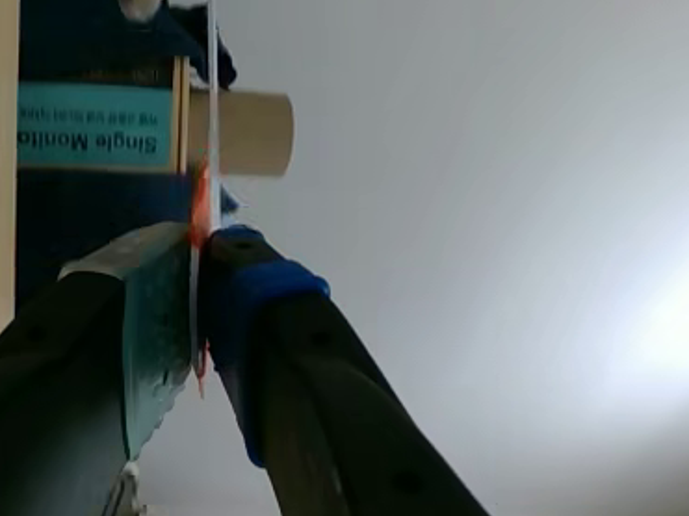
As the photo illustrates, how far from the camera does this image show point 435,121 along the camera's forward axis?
1190 mm

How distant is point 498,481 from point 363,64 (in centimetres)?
159.5

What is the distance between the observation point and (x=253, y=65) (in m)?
1.09

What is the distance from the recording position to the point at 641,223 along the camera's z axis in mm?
1381

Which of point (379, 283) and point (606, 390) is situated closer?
point (379, 283)

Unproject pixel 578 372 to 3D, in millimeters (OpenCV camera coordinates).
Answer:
(548, 268, 1785)

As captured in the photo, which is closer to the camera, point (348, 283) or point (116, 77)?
point (116, 77)

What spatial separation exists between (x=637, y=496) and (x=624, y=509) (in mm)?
106

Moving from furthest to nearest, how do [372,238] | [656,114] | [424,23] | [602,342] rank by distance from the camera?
1. [602,342]
2. [372,238]
3. [656,114]
4. [424,23]

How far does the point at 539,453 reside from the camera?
213.9 centimetres

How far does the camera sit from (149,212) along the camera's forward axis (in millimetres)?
565

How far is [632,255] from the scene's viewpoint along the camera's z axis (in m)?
1.45

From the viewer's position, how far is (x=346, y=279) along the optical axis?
4.959 feet

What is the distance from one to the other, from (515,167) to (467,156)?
0.09m

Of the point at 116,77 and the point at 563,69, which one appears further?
the point at 563,69

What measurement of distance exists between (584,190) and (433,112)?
33.0 cm

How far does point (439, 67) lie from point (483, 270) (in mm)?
504

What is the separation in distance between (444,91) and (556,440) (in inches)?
49.98

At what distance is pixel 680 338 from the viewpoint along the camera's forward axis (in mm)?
1668

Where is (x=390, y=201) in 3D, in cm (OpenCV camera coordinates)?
(8.2, -10.3, 133.3)

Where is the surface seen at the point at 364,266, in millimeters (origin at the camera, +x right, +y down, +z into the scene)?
(38, 16, 1477)

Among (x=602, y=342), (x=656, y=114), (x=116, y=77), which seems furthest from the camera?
(x=602, y=342)

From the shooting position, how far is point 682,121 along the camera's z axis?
1201mm
